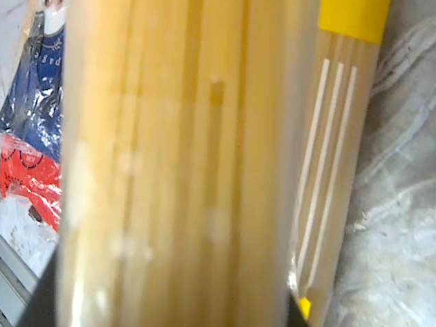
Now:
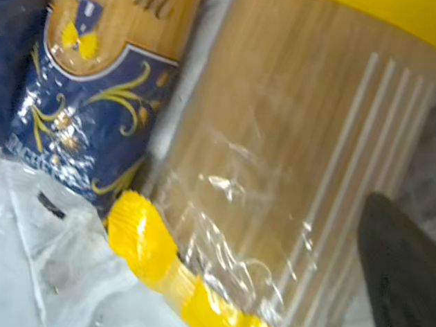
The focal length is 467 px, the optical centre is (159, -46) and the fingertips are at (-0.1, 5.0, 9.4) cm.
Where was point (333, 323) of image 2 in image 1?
[322, 281]
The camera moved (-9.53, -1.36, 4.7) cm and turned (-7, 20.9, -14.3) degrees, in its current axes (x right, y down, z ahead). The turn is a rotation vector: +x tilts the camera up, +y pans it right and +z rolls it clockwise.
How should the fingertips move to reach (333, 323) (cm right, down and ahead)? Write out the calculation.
Same point in image 1: (322, 281)
Lens distortion: small
Without the rotation = (322, 281) rotated by (7, -20.9, 14.3) degrees = (72, 202)
Shift in x = 72 - 333 = -261 px
Pixels from centre = 72 - 159 = -87 px
Depth = (focal length · move right - pixels from centre · move ahead) / shift = (467 · (-9.53) - (-87) · 4.7) / (-261) = (-4450.51 - (-408.9)) / (-261) = -4041.61 / (-261) = 15.5 cm
Right of the camera ≈ 5.8 cm
Down from the camera ≈ 11.5 cm
Offset = (right, down, depth) - fingertips = (5.8, 11.5, 15.5) - (-0.1, 5.0, 9.4) = (5.9, 6.5, 6.1) cm
Between the fingers? no
